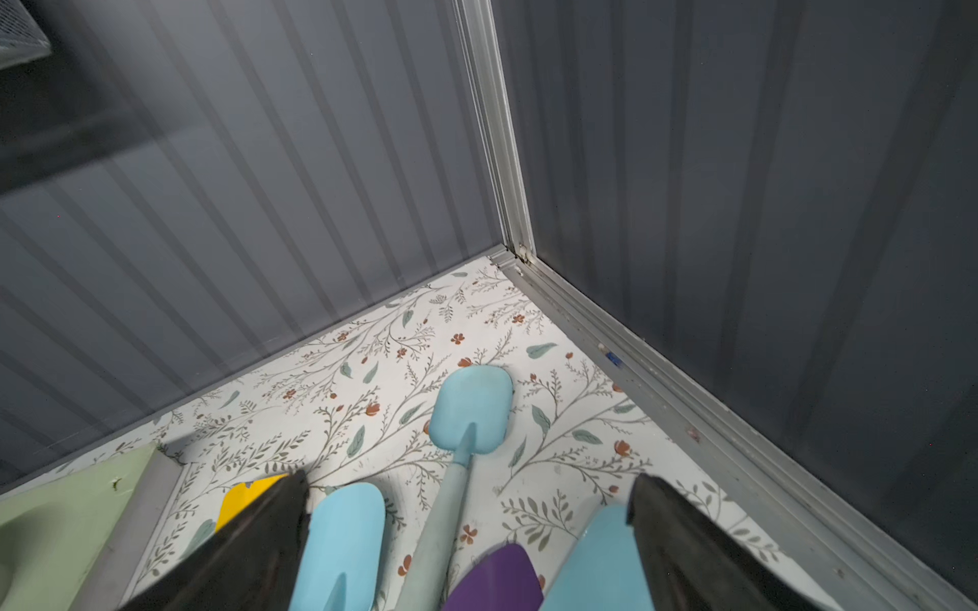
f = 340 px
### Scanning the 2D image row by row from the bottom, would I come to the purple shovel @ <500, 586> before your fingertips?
Yes.

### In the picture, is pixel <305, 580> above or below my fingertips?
In the picture, pixel <305, 580> is below the fingertips.

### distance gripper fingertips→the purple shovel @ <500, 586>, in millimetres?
Around 159 millimetres, I'd say.

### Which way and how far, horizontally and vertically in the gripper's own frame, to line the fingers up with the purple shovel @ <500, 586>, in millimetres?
It's 15 millimetres right and 150 millimetres down in the gripper's frame.

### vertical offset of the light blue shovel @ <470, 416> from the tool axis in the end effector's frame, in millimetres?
Move 140 millimetres down.

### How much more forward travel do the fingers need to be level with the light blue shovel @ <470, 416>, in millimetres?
It's 172 millimetres.

